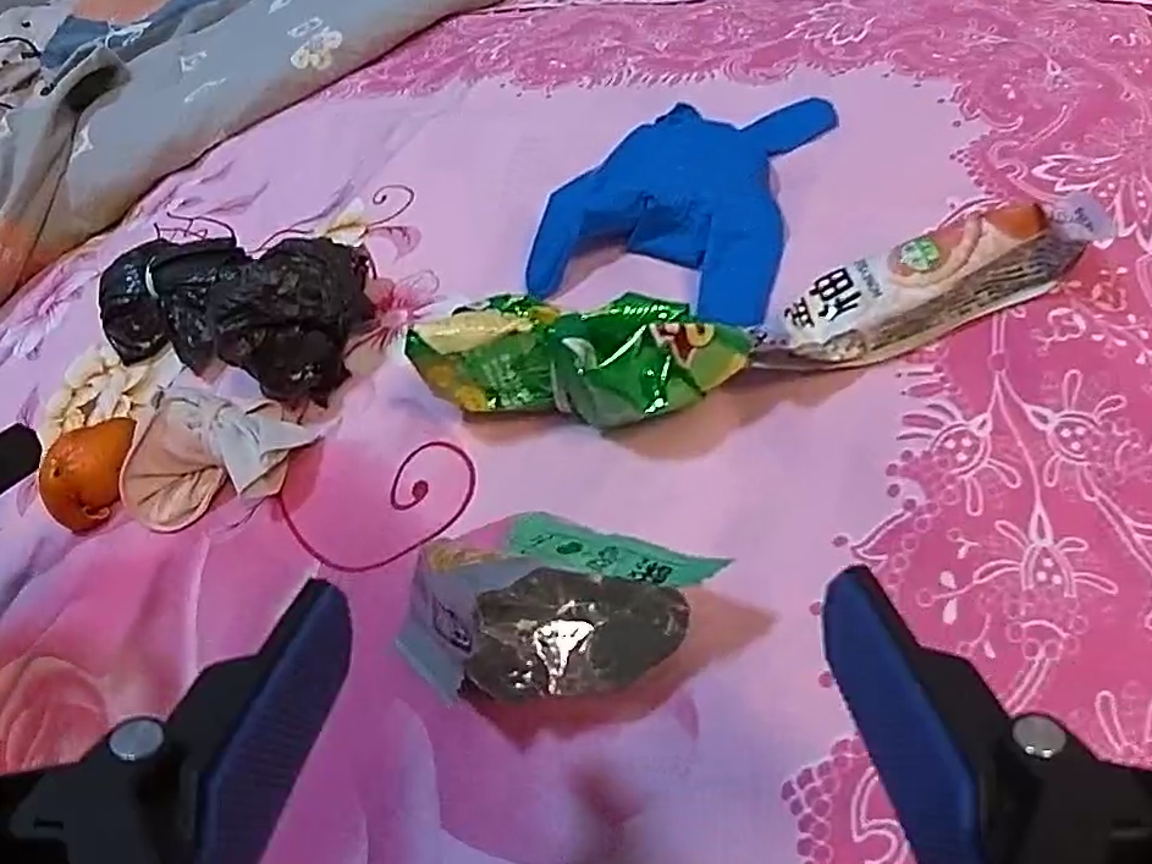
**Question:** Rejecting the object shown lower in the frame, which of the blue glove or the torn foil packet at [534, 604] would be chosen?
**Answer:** the blue glove

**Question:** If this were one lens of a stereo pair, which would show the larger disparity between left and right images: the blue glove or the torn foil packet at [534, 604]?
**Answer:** the torn foil packet

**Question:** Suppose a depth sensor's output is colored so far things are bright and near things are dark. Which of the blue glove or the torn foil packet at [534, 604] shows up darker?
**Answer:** the torn foil packet

